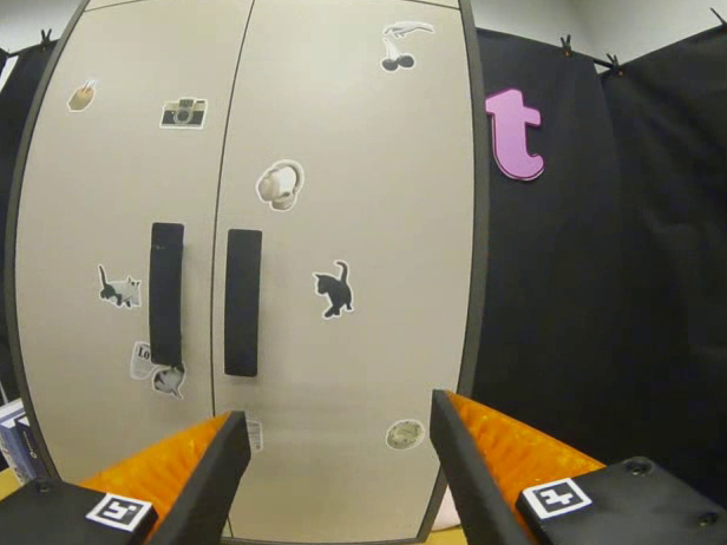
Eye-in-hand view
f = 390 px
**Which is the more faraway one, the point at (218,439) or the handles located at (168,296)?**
That would be the handles located at (168,296).

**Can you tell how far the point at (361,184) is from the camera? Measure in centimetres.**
That's 36.9 cm.

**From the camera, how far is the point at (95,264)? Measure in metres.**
It's about 0.329 m away.

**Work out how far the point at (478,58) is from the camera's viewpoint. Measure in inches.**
The depth is 14.9 in.

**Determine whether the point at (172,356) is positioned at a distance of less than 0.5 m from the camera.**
Yes

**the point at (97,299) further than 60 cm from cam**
No

